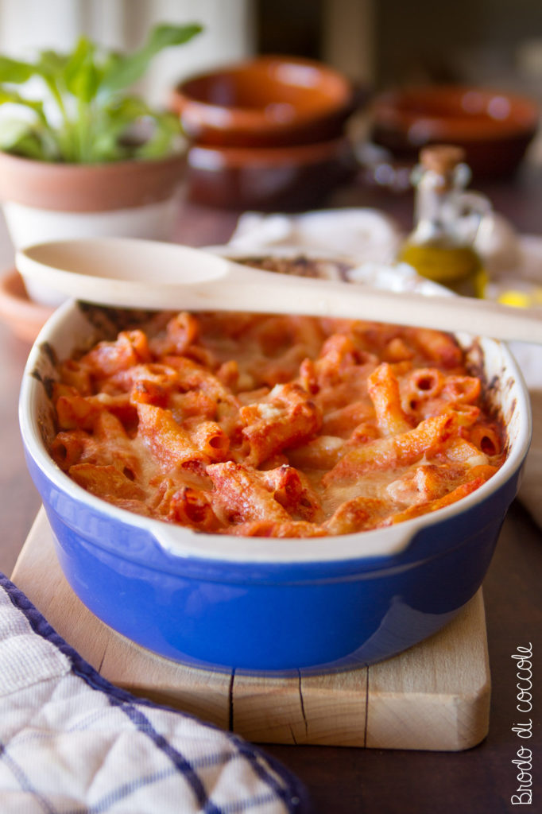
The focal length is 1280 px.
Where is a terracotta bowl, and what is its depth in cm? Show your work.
Pixel: (265, 103)
Opposite edges: (173, 108), (358, 97)
Size in pixels = √((358 − 173)² + (108 − 97)²) = 185 px
Physical size ≈ 14.7 cm
Distance = focal length × physical size / size in pixels = 1280 × 14.7 / 185 = 101.7 cm
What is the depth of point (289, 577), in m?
0.433
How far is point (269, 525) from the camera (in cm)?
46.6
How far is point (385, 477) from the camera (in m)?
0.511
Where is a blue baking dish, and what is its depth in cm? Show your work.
Pixel: (268, 574)
Opposite edges: (56, 537), (483, 570)
Size in pixels = √((483 − 56)² + (570 − 537)²) = 428 px
Physical size ≈ 15.3 cm
Distance = focal length × physical size / size in pixels = 1280 × 15.3 / 428 = 45.8 cm
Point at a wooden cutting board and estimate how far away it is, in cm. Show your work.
Pixel: (296, 704)
Opposite edges: (15, 583), (487, 717)
Size in pixels = √((487 − 15)² + (717 − 583)²) = 491 px
Physical size ≈ 18.4 cm
Distance = focal length × physical size / size in pixels = 1280 × 18.4 / 491 = 48.0 cm
